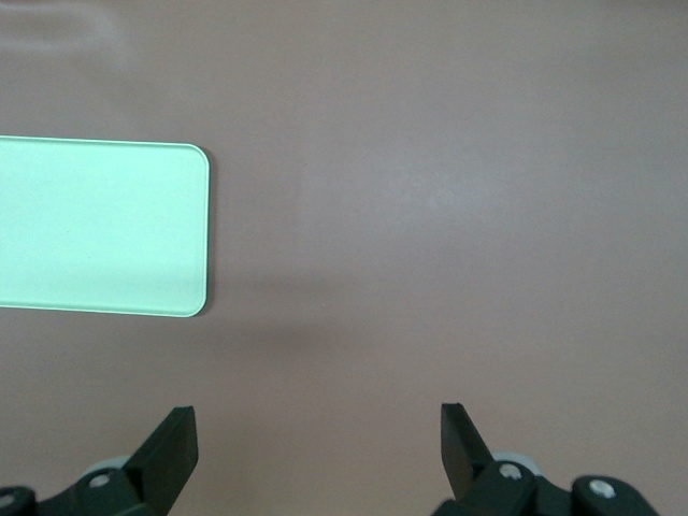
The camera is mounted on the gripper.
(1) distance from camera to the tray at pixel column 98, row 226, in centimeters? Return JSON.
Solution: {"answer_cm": 64.3}
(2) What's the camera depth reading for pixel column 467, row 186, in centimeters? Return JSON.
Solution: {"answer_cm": 62.3}
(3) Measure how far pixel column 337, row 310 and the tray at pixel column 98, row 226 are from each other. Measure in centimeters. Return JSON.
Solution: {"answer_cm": 39.4}
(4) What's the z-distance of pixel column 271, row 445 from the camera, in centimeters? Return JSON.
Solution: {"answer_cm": 67.0}
